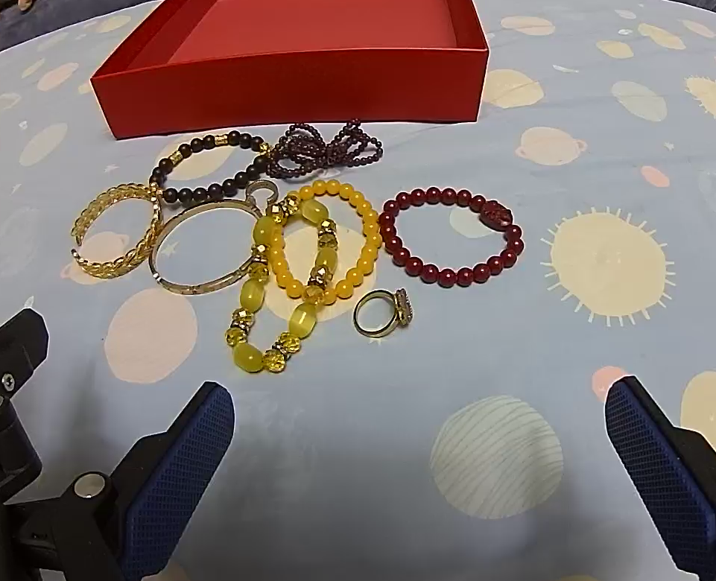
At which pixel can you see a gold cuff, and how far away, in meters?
(117, 235), 0.226 meters

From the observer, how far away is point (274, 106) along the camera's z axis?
0.25 metres

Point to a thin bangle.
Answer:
(206, 246)

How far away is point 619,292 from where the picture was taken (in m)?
0.19

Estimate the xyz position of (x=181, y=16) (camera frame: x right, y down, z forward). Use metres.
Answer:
(-0.163, -0.233, 0.332)

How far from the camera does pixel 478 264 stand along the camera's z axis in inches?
7.72

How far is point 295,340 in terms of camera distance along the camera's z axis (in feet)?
0.60

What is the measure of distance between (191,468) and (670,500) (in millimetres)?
100

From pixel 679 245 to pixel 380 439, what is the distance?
179 mm

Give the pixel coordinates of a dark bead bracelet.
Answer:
(210, 168)

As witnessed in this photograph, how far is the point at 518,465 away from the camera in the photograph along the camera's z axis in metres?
0.15

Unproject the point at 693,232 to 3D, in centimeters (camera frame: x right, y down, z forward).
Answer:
(18.0, -2.9, 20.1)

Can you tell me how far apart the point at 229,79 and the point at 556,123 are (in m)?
0.20

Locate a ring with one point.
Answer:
(381, 313)

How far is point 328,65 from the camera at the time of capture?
0.23m

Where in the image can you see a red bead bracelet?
(452,235)

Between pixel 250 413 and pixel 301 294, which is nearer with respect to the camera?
pixel 250 413

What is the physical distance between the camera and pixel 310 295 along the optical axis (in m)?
0.19

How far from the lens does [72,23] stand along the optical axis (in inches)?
29.67

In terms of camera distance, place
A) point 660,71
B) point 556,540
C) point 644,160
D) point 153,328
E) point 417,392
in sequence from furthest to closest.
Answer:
point 660,71, point 644,160, point 153,328, point 417,392, point 556,540

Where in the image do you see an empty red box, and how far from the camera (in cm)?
[299,86], 23.9 cm

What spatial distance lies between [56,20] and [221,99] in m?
0.93

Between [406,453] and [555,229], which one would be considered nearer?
[406,453]
